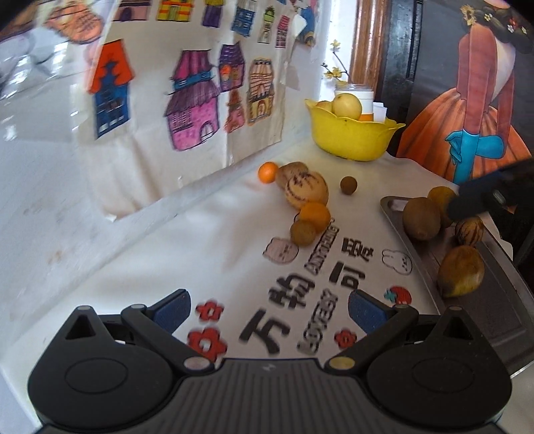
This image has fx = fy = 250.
1. In a camera frame with z pointing forward, is the z-offset from the kiwi to the yellow-green fruit @ (461, 276) negative or positive?
negative
2. By the rule that equal-sized things look smaller with distance, which of two equal-sized objects at these positions would seem smallest, the yellow-green fruit @ (461, 276) or the striped melon?
the striped melon
3. If the brown fruit @ (302, 232) and the kiwi were swept rightward together in the camera's view, which of the kiwi or the brown fruit @ (302, 232) would be at the back, liable to be bumped from behind?
the brown fruit
4. If the brown fruit @ (302, 232) and the yellow-green fruit @ (461, 276) were both pushed rightward across the camera's view, which of the brown fruit @ (302, 232) or the yellow-green fruit @ (461, 276) would be in the lead?
the yellow-green fruit
5. If the striped melon slid into the yellow-green fruit @ (461, 276), which way would the yellow-green fruit @ (461, 276) get knocked from the camera's view, right or left?
right
